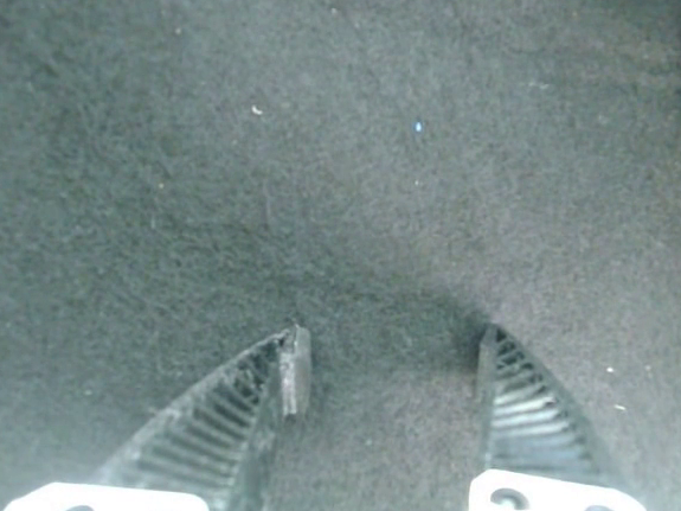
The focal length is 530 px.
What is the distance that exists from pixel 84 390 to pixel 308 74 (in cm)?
9.9

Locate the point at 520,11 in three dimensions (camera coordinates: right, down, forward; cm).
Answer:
(4.7, -6.4, 13.9)

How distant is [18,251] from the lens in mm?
137

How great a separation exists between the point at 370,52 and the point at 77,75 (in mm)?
74

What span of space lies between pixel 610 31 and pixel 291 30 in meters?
0.08

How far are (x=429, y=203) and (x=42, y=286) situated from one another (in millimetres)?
101

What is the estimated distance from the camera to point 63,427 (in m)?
0.14

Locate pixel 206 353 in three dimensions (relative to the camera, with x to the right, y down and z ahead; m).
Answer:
(-0.035, 0.025, 0.139)

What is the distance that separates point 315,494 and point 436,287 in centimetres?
6.3

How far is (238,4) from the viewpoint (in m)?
0.14

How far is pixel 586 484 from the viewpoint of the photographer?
0.273ft

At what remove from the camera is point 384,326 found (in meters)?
0.14

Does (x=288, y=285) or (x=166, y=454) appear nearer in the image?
(x=166, y=454)

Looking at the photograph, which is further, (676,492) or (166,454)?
(676,492)

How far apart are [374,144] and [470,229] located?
0.03m

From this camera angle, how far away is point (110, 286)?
0.457ft

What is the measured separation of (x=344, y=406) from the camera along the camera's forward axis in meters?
0.14

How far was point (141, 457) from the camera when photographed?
9.0 cm

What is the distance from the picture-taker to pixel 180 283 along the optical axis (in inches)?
5.48

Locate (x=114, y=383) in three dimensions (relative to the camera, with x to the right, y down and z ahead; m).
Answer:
(-0.058, 0.033, 0.139)

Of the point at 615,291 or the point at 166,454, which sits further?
the point at 615,291
